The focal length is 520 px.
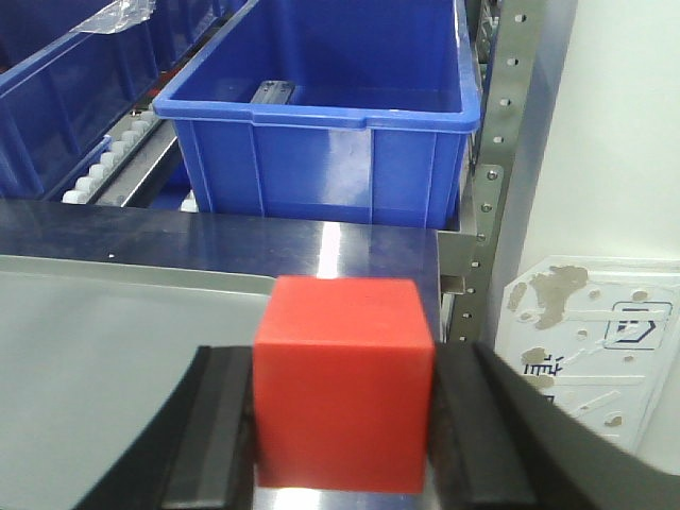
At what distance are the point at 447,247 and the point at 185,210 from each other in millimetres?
316

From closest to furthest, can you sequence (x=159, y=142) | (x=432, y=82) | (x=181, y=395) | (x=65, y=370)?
1. (x=181, y=395)
2. (x=65, y=370)
3. (x=159, y=142)
4. (x=432, y=82)

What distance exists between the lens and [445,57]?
836mm

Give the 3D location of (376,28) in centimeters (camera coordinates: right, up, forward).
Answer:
(5.9, 35.3, 89.0)

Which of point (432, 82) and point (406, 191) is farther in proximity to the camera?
point (432, 82)

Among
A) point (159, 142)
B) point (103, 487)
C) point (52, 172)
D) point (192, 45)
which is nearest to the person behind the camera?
point (103, 487)

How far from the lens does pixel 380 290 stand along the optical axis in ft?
0.410

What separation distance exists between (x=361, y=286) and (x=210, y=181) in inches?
20.73

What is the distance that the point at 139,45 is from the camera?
3.015 ft

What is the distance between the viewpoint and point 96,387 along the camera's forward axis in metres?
0.402

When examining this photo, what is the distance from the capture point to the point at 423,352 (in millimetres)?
100

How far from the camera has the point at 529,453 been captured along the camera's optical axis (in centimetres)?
8.1

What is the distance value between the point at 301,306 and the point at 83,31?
30.81 inches

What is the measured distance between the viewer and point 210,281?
0.499 metres

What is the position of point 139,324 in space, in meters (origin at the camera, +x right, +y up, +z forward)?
(-0.174, -0.074, 0.460)

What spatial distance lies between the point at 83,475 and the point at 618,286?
31.34 inches

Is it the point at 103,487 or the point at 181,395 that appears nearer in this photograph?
the point at 103,487

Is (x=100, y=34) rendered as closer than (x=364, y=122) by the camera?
No

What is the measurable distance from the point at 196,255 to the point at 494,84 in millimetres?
408

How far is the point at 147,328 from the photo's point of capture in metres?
0.455

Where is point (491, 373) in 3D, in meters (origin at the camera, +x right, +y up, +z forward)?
(0.029, -0.026, 0.103)

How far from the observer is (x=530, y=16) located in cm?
60.6

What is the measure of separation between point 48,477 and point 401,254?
36.1 centimetres
